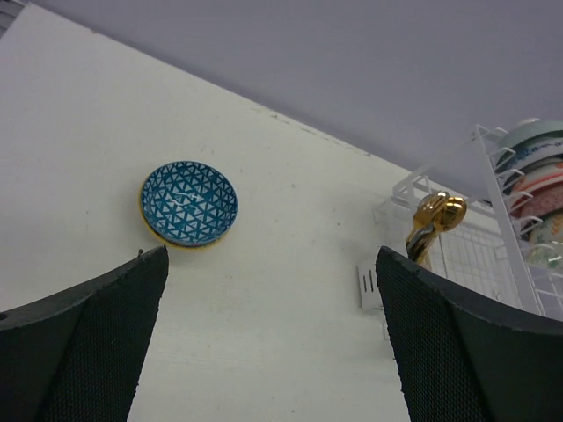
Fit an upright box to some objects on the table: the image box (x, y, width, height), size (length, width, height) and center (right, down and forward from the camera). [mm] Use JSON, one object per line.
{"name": "blue patterned bowl", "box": [140, 161, 98, 86], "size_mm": [112, 108, 68], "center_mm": [-128, -1, 455]}

